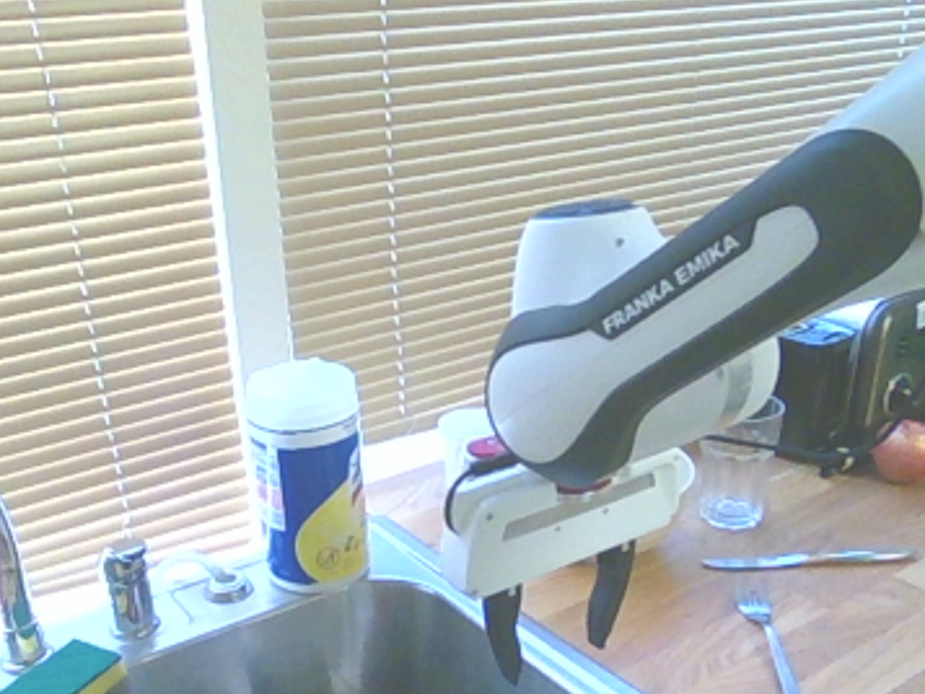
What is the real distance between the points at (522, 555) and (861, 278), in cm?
33.6
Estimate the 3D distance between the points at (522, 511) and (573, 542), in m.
0.062
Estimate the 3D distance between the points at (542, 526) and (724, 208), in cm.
30.7
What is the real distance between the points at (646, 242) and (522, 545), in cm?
22.0
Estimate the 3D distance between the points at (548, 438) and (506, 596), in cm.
21.5
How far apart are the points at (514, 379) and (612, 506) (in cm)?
22.8
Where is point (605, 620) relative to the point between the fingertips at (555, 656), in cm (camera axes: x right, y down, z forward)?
3.8, -2.8, 0.0
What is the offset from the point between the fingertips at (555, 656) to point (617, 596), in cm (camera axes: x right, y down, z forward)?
4.7, -4.7, -0.4
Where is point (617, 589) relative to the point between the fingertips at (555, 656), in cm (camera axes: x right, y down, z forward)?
4.6, -5.3, -0.7
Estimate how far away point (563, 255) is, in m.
0.628
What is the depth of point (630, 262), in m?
0.612
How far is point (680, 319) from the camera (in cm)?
47.5
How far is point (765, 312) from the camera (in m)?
0.444
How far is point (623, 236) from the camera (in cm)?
61.8
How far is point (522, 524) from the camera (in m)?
0.702
